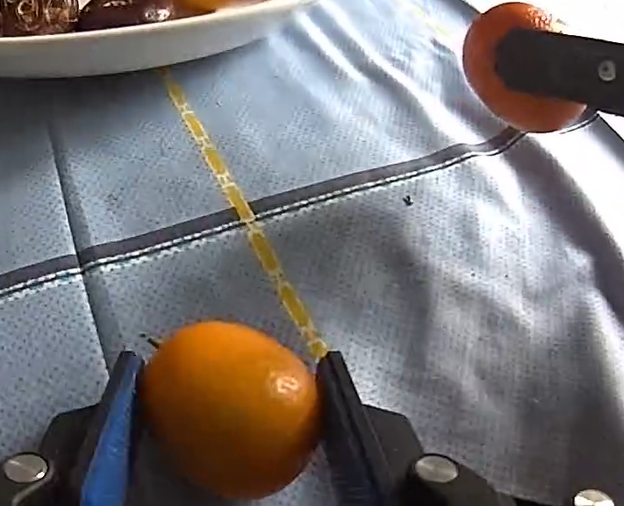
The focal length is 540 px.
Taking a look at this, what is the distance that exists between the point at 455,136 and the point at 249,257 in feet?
0.348

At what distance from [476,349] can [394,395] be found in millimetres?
31

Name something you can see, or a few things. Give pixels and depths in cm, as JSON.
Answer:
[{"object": "white oval plate", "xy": [281, 10], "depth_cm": 18.8}]

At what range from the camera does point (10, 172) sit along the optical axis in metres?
0.165

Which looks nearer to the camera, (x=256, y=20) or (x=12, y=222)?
(x=12, y=222)

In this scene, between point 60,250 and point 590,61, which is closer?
point 590,61

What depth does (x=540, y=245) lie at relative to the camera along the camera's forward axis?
18.3 cm

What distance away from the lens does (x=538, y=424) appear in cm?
13.8

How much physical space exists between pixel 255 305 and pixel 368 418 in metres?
0.062

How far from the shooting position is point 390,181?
0.628 feet

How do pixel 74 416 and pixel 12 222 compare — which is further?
pixel 12 222

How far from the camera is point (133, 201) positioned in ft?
0.546

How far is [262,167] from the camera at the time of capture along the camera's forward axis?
184mm

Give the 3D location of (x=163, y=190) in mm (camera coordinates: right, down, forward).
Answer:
(-48, -20, 171)

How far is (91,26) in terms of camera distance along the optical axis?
0.586ft

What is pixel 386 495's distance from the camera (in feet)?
0.252

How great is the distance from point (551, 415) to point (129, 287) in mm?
127

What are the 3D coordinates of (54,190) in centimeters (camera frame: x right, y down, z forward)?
(-8.5, -2.1, 16.3)
